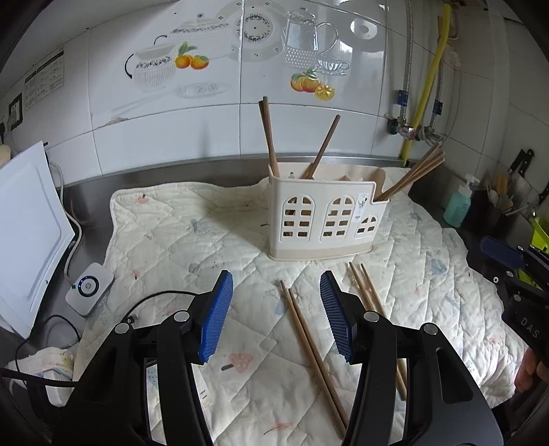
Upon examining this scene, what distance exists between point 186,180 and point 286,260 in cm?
25.2

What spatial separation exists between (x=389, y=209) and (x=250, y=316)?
0.429 metres

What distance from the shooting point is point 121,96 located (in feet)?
0.897

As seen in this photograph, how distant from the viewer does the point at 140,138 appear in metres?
0.339

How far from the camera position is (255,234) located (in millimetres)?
386

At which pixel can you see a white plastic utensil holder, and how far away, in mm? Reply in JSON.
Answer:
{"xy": [323, 220], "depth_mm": 300}

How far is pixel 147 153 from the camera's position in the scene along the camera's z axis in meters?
0.362

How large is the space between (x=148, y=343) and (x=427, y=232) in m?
0.542

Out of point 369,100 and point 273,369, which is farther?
point 369,100

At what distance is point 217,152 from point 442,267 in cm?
51.7

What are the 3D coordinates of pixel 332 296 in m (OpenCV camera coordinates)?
(0.027, 0.037, 0.097)

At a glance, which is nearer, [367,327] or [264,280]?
[367,327]

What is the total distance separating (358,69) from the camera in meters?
0.354

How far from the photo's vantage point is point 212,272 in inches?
12.05

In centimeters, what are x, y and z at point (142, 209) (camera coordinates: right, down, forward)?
(-28.3, -2.5, 38.3)

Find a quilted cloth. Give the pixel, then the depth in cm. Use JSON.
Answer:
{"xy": [172, 240], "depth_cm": 35.5}

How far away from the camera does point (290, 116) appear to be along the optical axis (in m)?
0.397

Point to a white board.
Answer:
(27, 223)

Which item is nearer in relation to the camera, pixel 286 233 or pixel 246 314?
pixel 246 314

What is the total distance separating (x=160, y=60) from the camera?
26.0 cm
